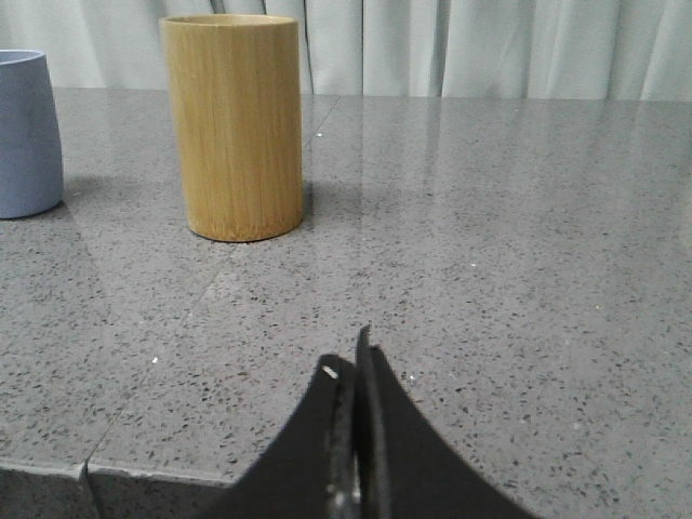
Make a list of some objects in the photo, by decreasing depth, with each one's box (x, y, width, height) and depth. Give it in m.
- blue-gray cup: [0, 50, 63, 168], 0.364 m
- bamboo cup: [161, 15, 142, 226], 0.300 m

